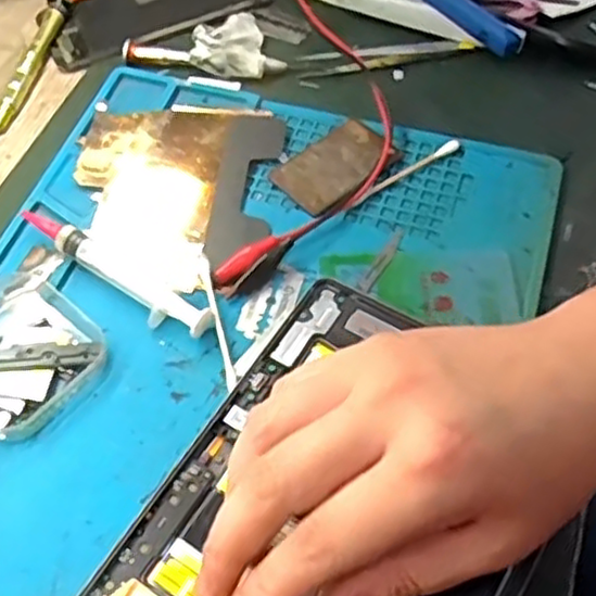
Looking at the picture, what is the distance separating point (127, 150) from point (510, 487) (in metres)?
0.257

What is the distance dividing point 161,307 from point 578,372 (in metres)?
0.172

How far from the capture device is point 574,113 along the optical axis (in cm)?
41.5

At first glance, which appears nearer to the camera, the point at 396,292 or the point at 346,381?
the point at 346,381

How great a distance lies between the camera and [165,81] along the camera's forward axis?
16.73 inches

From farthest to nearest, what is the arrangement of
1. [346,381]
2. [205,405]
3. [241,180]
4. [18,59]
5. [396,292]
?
1. [18,59]
2. [241,180]
3. [396,292]
4. [205,405]
5. [346,381]

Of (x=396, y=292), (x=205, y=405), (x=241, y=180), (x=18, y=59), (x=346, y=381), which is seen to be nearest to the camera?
(x=346, y=381)

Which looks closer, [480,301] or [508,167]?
[480,301]

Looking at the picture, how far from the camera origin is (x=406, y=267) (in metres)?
0.356

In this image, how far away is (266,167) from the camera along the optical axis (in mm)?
392

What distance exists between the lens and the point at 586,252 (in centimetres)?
36.2

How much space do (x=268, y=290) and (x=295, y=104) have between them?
126 millimetres

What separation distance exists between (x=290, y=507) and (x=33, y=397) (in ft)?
0.441

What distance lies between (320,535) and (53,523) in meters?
0.120

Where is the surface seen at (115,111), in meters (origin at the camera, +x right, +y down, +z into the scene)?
(-0.101, -0.103, 0.414)

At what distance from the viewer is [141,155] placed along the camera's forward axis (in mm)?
385

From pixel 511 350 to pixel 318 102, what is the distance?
0.219m

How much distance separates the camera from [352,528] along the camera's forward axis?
0.222 metres

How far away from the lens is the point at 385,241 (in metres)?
0.365

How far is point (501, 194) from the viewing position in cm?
38.1

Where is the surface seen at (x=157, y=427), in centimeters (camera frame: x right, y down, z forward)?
(-5.8, 5.4, 30.9)

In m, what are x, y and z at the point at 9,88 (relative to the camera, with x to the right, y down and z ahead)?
(-0.164, -0.119, 0.420)

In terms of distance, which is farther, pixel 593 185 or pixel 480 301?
pixel 593 185
